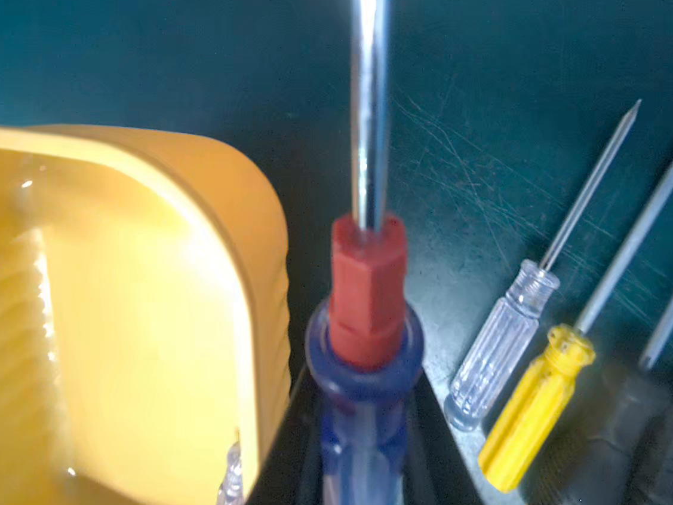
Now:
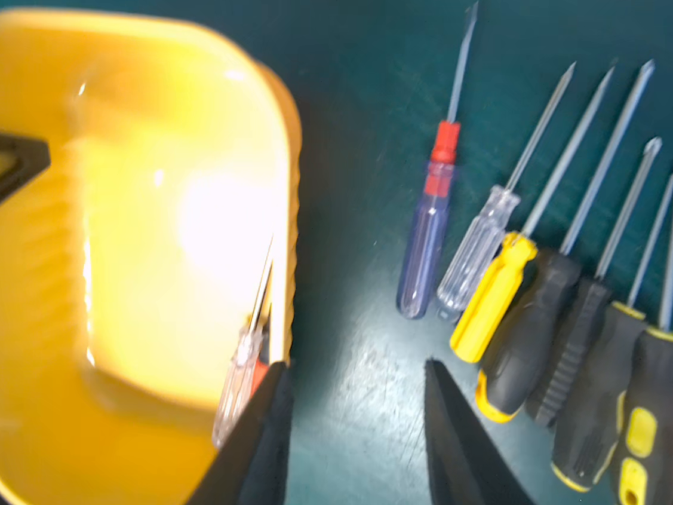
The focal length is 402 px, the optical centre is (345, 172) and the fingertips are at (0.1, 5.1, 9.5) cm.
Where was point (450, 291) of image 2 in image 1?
[468, 391]
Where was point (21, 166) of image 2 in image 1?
out of view
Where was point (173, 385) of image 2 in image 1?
[165, 497]
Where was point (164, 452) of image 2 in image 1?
out of view
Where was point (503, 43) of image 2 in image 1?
[546, 72]
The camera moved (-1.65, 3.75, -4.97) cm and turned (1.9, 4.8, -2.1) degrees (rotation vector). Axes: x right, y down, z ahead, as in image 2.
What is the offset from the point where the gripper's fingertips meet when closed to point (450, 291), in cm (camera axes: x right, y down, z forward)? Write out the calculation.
Match in image 1: (468, 391)
Lens distortion: small
Corrected for the turn = (468, 391) rotated by (-1.9, -4.8, 2.1) degrees = (426, 408)
Shift in y = 408 − 291 = 117 px
Pixels from centre = 408 − 172 = 236 px
Depth = (focal length × move down − pixels from centre × move ahead) / shift = (402 × 3.75 − 236 × (-4.97)) / 117 = (1507.5 − (-1172.92)) / 117 = 2680.42 / 117 = 22.9 cm
Right of the camera ≈ 6.0 cm
Down from the camera ≈ 6.3 cm
Offset = (right, down, depth) − fingertips = (6.0, 6.3, 22.9) − (0.1, 5.1, 9.5) = (5.9, 1.2, 13.4) cm
Would closing now pinch that exact spot? no
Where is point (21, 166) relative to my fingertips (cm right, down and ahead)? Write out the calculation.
Match in image 1: out of view, so can't triangulate
Depth by eye ≈ 20.0 cm
Right of the camera = (x − centre x) × depth / focal length = (21 − 345) × 20.0 / 402 = -16.1 cm
Down from the camera = (y − centre y) × depth / focal length = (166 − 172) × 20.0 / 402 = -0.3 cm
Offset = (right, down, depth) − fingertips = (-16.1, -0.3, 20.0) − (0.1, 5.1, 9.5) = (-16.2, -5.4, 10.5) cm
Would closing now pinch that exact spot? no
